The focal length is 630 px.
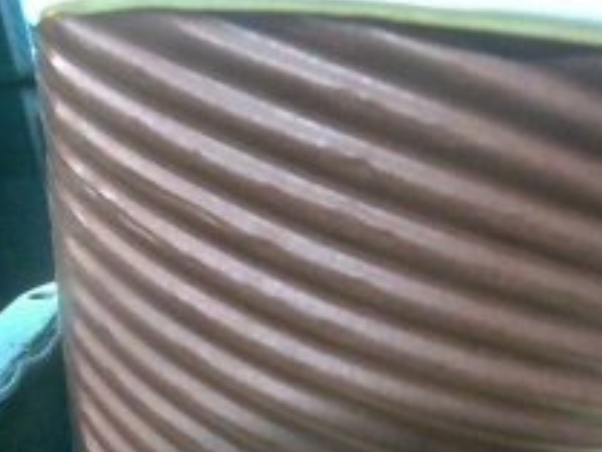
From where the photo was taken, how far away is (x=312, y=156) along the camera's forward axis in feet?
0.17

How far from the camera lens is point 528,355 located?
0.179 feet

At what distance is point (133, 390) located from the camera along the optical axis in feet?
0.20

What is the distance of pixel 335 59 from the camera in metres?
0.05

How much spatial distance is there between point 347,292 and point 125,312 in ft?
0.07

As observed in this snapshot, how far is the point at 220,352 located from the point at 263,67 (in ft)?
0.08

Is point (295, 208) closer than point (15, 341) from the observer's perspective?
Yes

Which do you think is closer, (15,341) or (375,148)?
(375,148)

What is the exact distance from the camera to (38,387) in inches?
2.93

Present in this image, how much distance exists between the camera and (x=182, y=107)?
5.3 cm

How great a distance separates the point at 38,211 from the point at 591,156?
4.974ft

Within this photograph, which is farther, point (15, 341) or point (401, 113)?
point (15, 341)

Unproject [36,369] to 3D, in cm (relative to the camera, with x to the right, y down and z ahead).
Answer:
(-3.2, 1.7, 7.4)

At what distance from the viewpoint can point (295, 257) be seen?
0.174ft

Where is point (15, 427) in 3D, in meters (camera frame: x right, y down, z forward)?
(-0.033, 0.023, 0.070)

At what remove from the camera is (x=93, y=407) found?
66mm

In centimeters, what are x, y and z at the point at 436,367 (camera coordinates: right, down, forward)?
(1.2, 1.2, 5.3)

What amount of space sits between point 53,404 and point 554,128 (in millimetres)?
66

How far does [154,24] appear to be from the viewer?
5.2cm

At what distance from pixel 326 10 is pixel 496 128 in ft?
0.05
